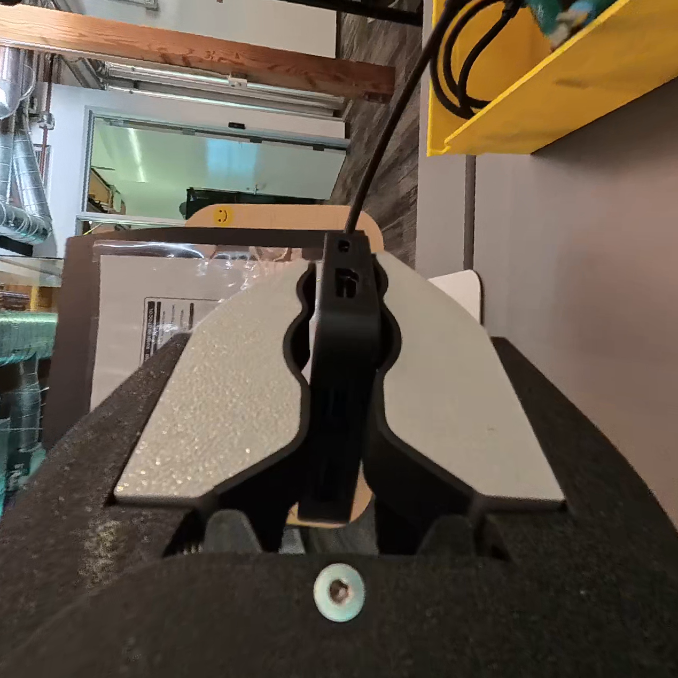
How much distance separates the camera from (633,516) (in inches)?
2.53

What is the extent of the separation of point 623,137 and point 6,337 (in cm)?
435.0

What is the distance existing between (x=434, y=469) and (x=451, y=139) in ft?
1.125

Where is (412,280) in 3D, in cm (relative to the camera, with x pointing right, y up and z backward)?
(2.0, 1.6, -11.3)

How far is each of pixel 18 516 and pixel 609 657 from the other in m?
0.075

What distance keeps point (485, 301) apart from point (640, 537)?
444 mm

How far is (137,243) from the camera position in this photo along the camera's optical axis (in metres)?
0.480

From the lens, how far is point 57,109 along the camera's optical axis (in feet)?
11.716

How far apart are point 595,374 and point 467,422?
12.17 inches

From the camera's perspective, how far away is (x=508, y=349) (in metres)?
0.092

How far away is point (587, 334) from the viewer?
1.111ft

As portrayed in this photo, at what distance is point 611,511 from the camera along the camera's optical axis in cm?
6.5

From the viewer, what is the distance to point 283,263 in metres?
0.470

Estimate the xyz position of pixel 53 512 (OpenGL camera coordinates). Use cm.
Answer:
(-4.0, -2.4, -6.5)

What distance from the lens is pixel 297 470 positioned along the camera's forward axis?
7.5 centimetres

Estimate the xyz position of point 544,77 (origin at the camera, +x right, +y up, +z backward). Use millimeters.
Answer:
(128, 163, -246)

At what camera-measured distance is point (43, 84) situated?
345.4 cm
